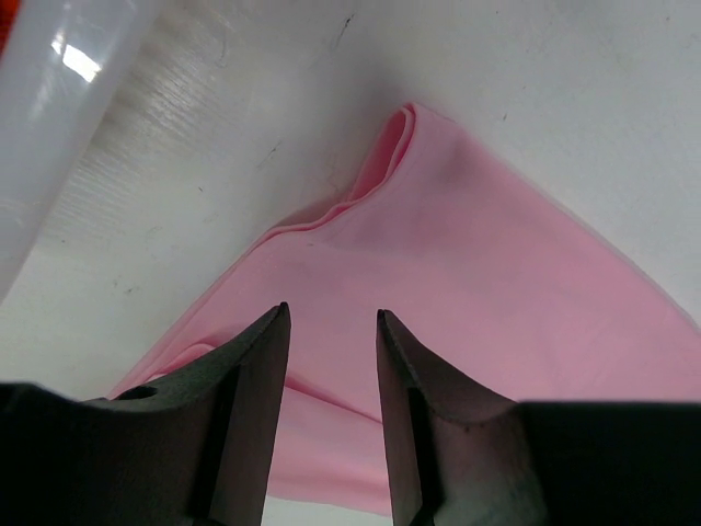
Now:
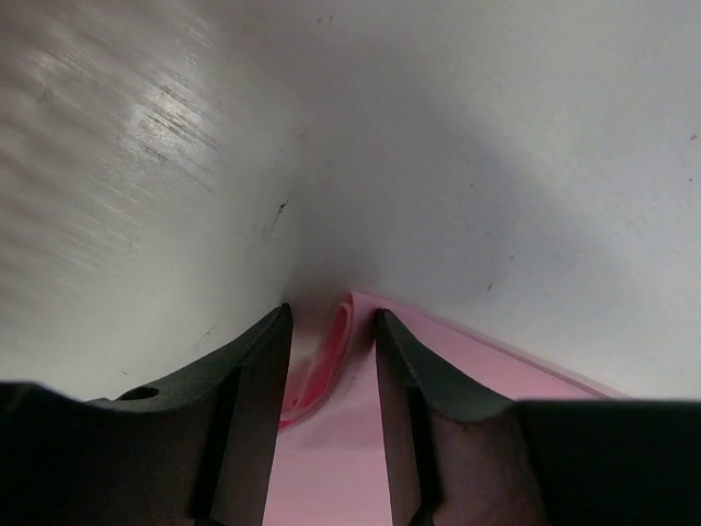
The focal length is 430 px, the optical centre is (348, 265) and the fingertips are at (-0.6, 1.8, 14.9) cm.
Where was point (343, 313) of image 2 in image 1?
[402, 117]
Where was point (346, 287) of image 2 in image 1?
[408, 96]
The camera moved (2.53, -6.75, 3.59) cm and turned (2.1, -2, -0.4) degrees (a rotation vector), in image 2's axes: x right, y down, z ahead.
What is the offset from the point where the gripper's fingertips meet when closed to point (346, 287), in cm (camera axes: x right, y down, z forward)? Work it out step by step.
In image 1: (408, 96)
Lens distortion: small
With the camera's turn undone = (408, 96) rotated by (-2.1, 2, 0.4) degrees = (424, 114)
Parallax in y = 114 − 287 = -173 px
Pixels from centre = 114 − 265 = -151 px
Depth = (focal length × move down − pixels from centre × move ahead) ÷ parallax = (430 × (-6.75) − (-151) × 3.59) ÷ (-173) = (-2902.5 − (-542.09)) ÷ (-173) = -2360.41 ÷ (-173) = 13.6 cm
Right of the camera = (x − centre x) × depth ÷ focal length = (346 − 348) × 13.6 ÷ 430 = -0.1 cm
Down from the camera = (y − centre y) × depth ÷ focal length = (287 − 265) × 13.6 ÷ 430 = 0.7 cm
Offset = (right, down, depth) − fingertips = (-0.1, 0.7, 13.6) − (-0.6, 1.8, 14.9) = (0.5, -1.1, -1.3) cm
Would the fingertips close on that exact spot? maybe
